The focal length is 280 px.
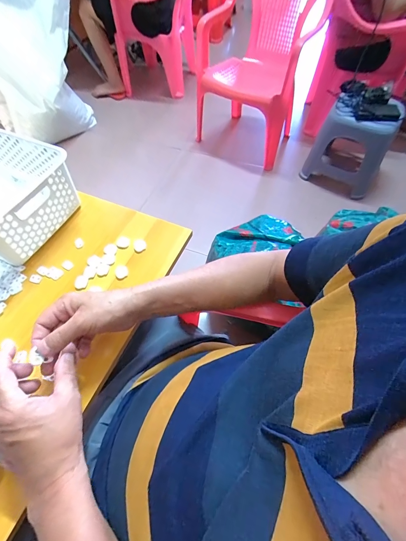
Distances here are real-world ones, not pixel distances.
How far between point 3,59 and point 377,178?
177.7cm

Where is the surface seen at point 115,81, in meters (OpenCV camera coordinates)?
(-0.556, -1.199, 1.752)

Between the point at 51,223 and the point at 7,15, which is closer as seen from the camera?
the point at 51,223

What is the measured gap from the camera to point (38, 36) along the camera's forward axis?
3.945 ft

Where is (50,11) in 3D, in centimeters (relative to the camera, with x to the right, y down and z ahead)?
(-66.4, -112.5, 119.7)

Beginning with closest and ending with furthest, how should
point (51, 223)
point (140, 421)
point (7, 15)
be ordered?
point (140, 421), point (51, 223), point (7, 15)

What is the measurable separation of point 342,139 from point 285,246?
776 millimetres

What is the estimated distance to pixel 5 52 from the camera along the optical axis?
3.964 feet

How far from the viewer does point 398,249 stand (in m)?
0.225

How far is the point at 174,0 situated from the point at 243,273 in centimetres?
164.9

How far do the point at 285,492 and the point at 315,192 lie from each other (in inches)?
55.71

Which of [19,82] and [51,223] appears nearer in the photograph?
[51,223]

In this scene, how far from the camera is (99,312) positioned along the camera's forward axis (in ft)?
1.098

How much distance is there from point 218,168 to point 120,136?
0.652 metres

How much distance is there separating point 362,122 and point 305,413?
1211mm

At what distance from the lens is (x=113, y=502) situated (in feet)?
0.987

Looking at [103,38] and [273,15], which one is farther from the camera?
[103,38]

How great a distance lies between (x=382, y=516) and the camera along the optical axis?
13.5 cm

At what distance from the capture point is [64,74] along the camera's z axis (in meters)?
1.285

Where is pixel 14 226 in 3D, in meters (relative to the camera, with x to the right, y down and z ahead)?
(-0.293, -0.069, 0.428)

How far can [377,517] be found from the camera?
5.36 inches

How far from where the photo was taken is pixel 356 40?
1.099m

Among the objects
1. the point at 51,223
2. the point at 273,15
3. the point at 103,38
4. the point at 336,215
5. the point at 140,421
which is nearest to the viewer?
the point at 140,421
